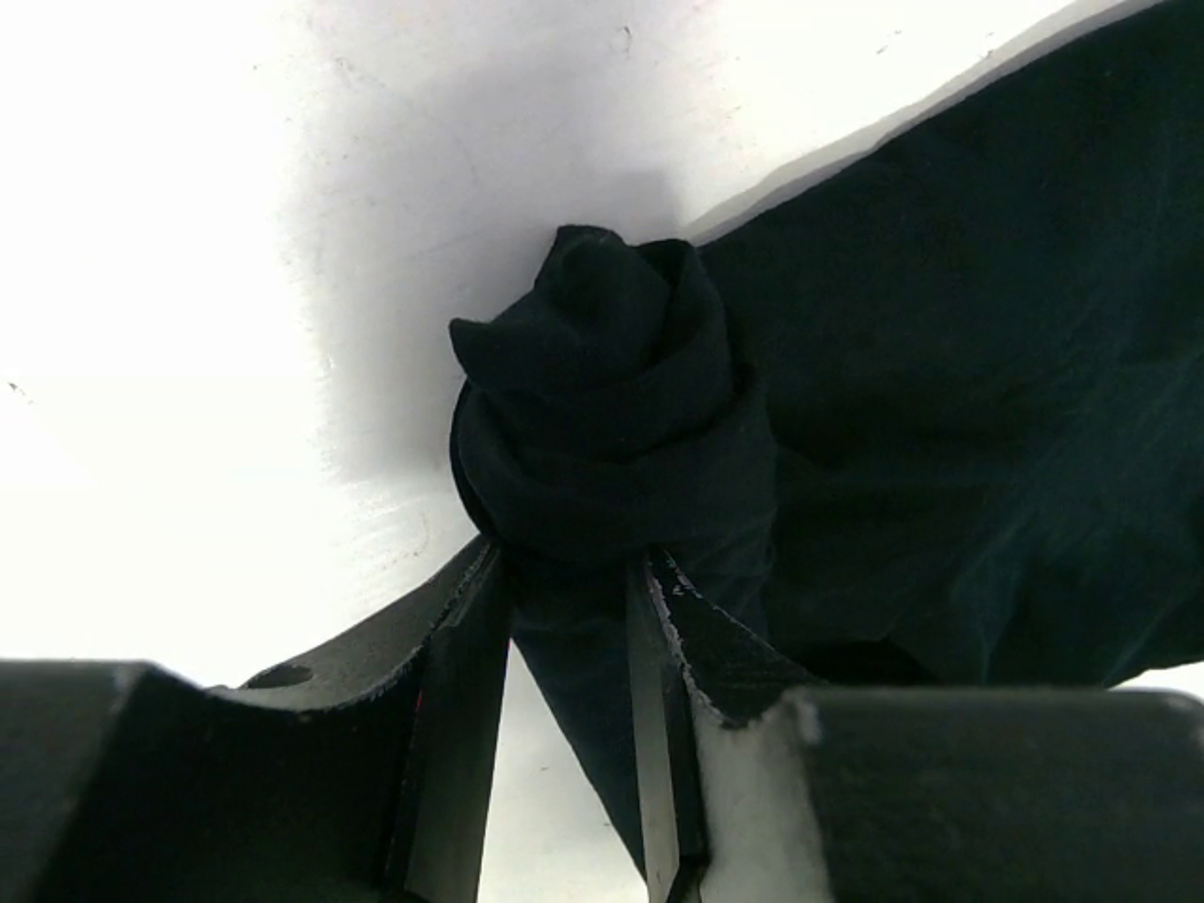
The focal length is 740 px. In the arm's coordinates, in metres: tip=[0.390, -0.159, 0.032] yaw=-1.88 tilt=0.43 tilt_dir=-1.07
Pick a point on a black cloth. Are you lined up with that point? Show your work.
Black cloth: at (900, 414)
Going straight down, the gripper lands at: (570, 543)
Offset right in the image ≈ 0.085 m
Offset up in the image ≈ 0.008 m
Image right, in the arm's axes = (cos(yaw), sin(yaw)) = (cos(-1.88), sin(-1.88)) = (-0.304, -0.953)
Image up, in the arm's axes = (-sin(yaw), cos(yaw)) = (0.953, -0.304)
Move = offset right * image right + offset up * image up = 0.085 * (-0.304, -0.953) + 0.008 * (0.953, -0.304) = (-0.018, -0.083) m
Target = tip + move = (0.390, -0.159) + (-0.018, -0.083) = (0.372, -0.242) m
Length of the move = sqrt((-0.018)^2 + (-0.083)^2) = 0.085 m
Lined up (within 0.02 m)? 0.085 >= 0.02, so no
